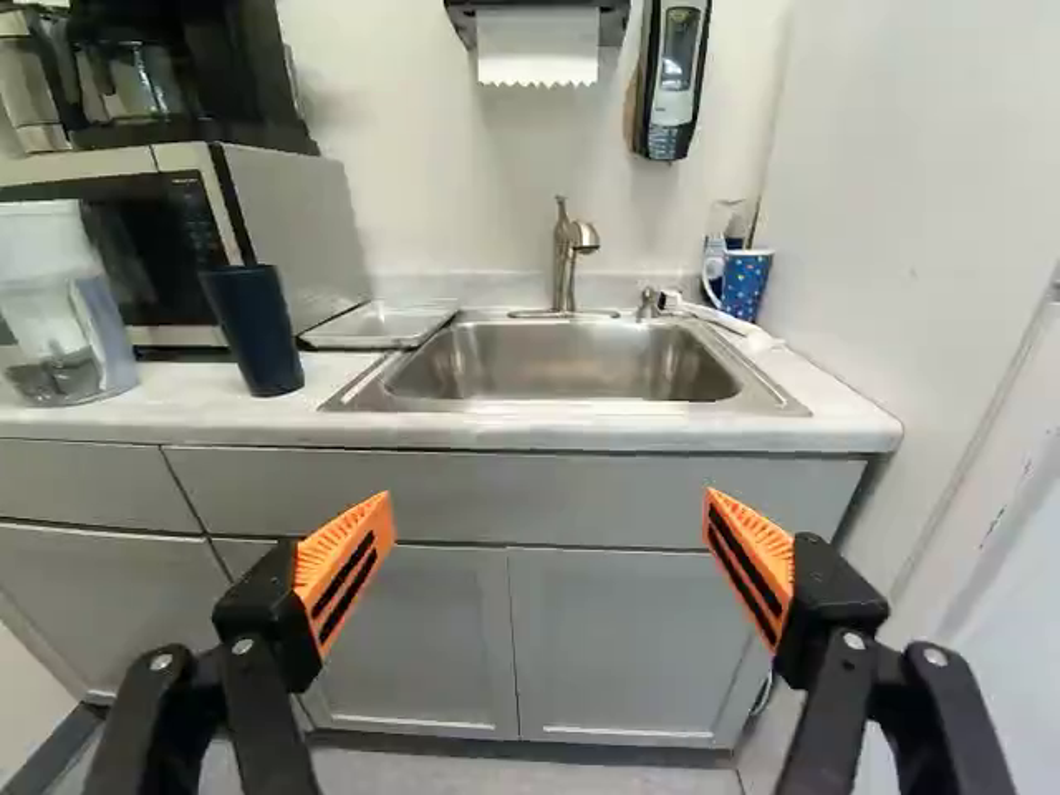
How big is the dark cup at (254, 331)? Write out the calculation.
Actual size ~ 16.7 cm
Edges: (236, 266), (272, 394)
Size in pixels = sqrt((272 - 236)**2 + (394 - 266)**2) = 133 px
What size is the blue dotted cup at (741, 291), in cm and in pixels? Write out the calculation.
Actual size ~ 12.8 cm
Edges: (735, 316), (751, 250)
Size in pixels = sqrt((751 - 735)**2 + (316 - 250)**2) = 68 px
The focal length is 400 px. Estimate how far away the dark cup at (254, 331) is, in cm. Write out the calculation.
Distance = focal length * actual size / size in pixels = 400 * 16.7 / 133 = 50.2 cm
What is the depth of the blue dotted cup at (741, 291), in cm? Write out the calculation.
Distance = focal length * actual size / size in pixels = 400 * 12.8 / 68 = 75.3 cm
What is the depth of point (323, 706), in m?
0.83
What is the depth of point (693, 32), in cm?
68.4
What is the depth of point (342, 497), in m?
0.54
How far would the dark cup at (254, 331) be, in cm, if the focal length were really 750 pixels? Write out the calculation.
Distance = focal length * actual size / size in pixels = 750 * 16.7 / 133 = 94.2 cm
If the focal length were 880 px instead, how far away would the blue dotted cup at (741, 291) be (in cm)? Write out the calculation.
Distance = focal length * actual size / size in pixels = 880 * 12.8 / 68 = 165.6 cm
